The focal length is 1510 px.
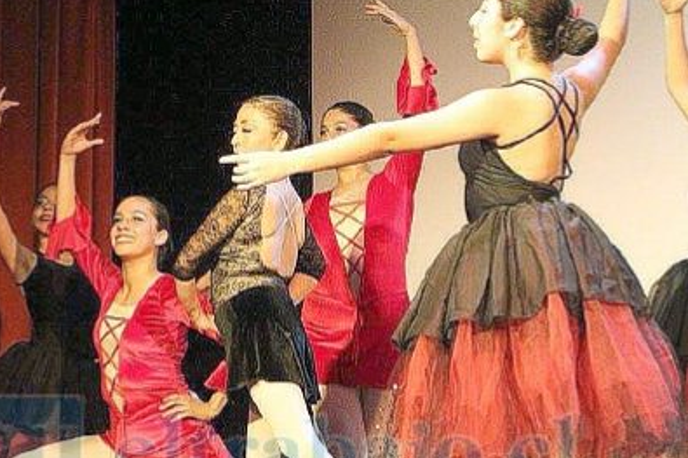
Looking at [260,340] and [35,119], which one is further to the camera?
[35,119]

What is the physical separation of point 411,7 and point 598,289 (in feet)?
9.99

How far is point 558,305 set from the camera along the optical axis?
288 cm

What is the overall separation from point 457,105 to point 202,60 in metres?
2.95

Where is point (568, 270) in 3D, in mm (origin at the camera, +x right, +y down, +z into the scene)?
(433, 81, 2924)

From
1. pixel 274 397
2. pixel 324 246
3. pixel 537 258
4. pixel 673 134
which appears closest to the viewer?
pixel 537 258

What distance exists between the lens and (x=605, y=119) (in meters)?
5.38

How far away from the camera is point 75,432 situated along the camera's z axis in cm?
483

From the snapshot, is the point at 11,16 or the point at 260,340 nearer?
the point at 260,340

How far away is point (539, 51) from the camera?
10.1 feet

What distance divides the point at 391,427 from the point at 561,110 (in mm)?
719

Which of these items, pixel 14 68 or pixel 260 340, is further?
pixel 14 68

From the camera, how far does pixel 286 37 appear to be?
19.2 ft

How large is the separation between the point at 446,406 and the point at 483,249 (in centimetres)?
32

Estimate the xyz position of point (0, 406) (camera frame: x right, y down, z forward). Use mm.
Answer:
(-1142, 591, 4972)

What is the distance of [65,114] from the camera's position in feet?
18.5

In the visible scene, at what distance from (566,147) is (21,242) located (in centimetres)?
293

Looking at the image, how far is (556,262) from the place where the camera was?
292 centimetres

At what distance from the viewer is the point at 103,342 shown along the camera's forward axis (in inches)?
166

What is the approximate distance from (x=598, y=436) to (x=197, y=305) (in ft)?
4.66

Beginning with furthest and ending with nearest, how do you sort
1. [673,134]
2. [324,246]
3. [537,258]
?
[673,134]
[324,246]
[537,258]

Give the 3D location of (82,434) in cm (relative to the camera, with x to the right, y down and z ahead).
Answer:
(-85, 67, 485)

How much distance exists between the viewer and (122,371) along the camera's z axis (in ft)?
13.6
